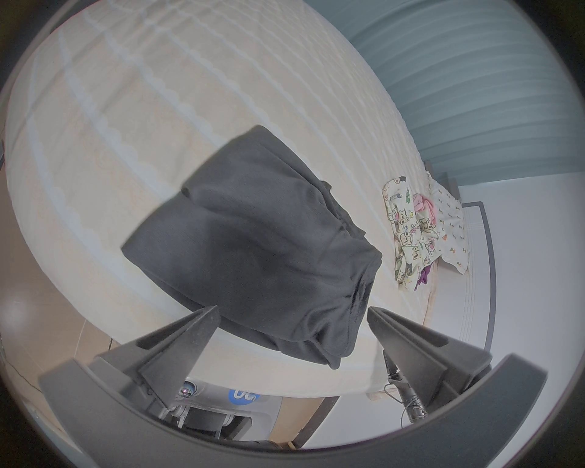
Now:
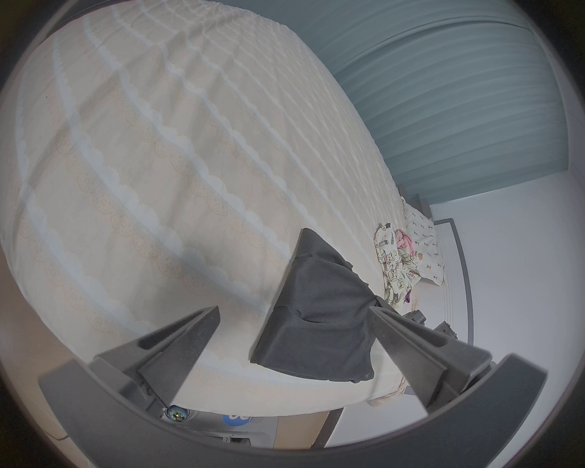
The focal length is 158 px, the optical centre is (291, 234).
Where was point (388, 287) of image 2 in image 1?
[400, 255]
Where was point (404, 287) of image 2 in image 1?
[420, 259]
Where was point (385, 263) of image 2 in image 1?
[397, 223]
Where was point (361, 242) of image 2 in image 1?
[360, 183]
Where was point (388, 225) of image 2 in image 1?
[402, 178]
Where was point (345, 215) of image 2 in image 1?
[335, 143]
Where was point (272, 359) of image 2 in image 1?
[160, 269]
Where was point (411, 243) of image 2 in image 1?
[432, 209]
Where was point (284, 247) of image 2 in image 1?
[220, 141]
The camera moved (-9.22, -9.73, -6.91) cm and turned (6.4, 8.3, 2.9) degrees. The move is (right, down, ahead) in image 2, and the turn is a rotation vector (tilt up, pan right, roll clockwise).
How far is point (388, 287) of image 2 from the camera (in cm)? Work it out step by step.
Same point in image 1: (400, 255)
Lens distortion: too large to triangulate
Depth by eye ≈ 48.1 cm
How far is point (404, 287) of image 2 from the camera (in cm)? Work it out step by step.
Same point in image 1: (420, 259)
Lens distortion: too large to triangulate
Depth by eye ≈ 48.5 cm
